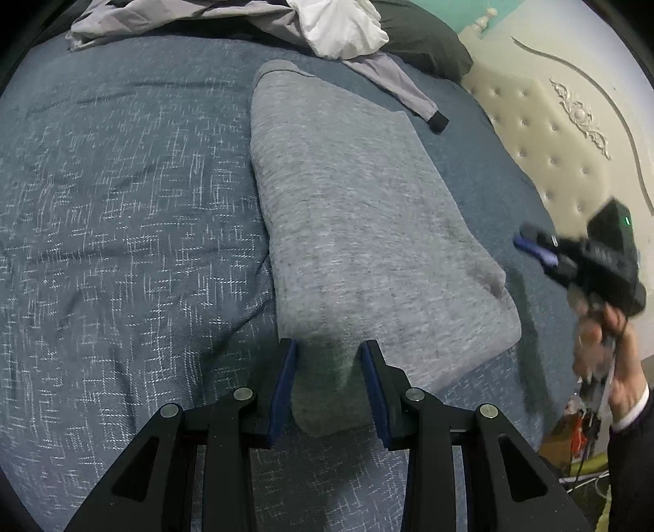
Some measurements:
How far apart, point to point, are the grey garment at pixel (x=360, y=229) and the blue-grey flecked cover at pixel (x=123, y=213)? Answer: About 14.8 cm
Looking at this photo, would you say point (x=392, y=387) is nearer to the camera than the grey garment at pixel (x=360, y=229)? Write 1 for yes and 0 for no. Answer: 1
the blue-grey flecked cover at pixel (x=123, y=213) further than 20 cm from cam
Write 1 for yes and 0 for no. Answer: 0
What distance separates point (x=509, y=458) from point (x=392, y=387)? Answer: About 4.7 cm
Checking: how far is point (x=283, y=145) from my camera right now? Answer: About 14.3 cm
